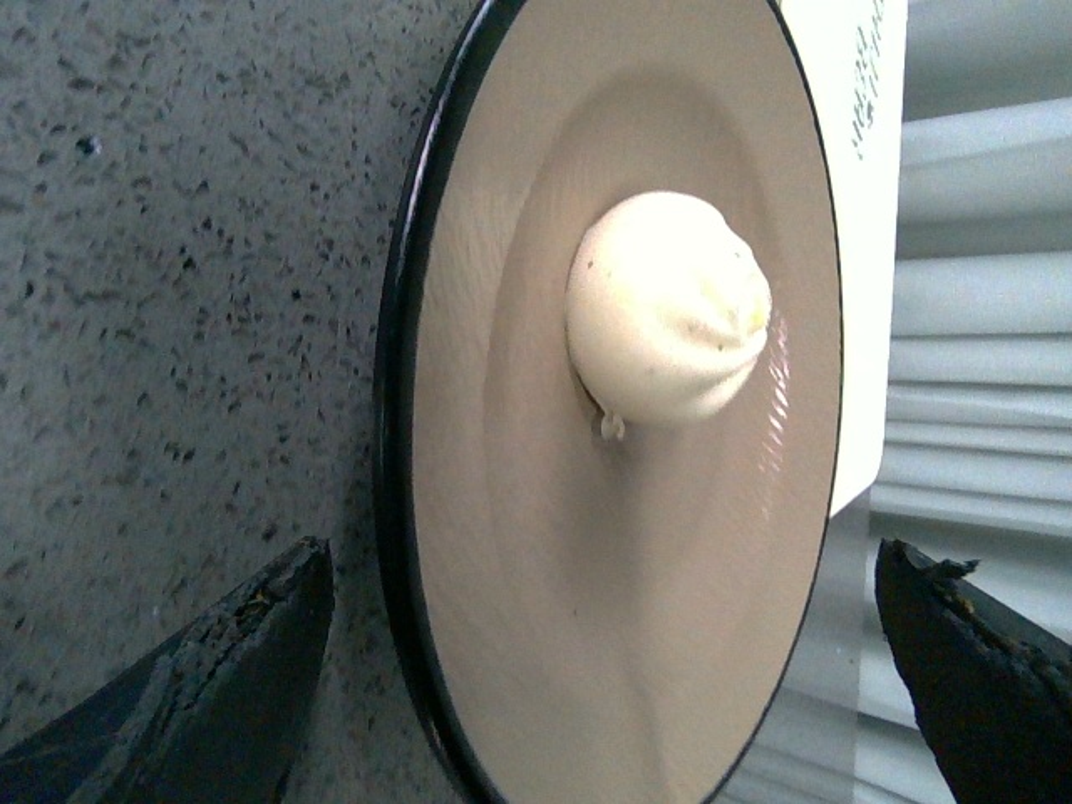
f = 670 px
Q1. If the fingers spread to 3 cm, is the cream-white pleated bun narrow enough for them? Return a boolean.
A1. false

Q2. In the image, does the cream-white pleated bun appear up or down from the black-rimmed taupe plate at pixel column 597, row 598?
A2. up

